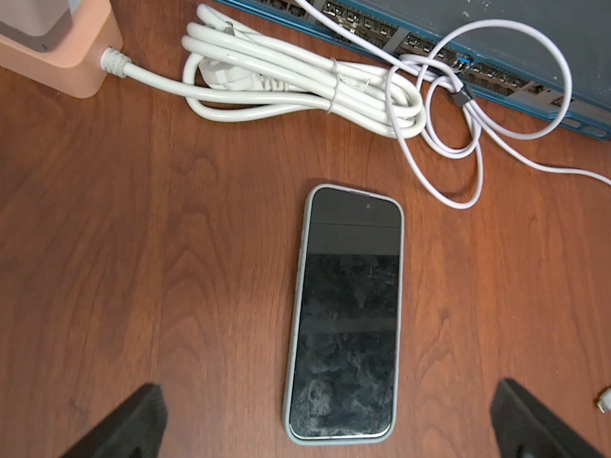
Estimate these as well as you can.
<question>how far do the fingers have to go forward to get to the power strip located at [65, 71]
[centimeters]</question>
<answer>approximately 12.5 centimeters</answer>
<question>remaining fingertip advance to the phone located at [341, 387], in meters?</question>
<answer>approximately 0.079 meters</answer>
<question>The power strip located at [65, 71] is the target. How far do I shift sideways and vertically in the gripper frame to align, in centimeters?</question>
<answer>13.8 centimeters to the left and 6.2 centimeters up</answer>
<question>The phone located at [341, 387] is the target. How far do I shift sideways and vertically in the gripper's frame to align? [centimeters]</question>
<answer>0.6 centimeters to the right and 10.6 centimeters down</answer>
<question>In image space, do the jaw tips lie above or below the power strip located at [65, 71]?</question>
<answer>below</answer>
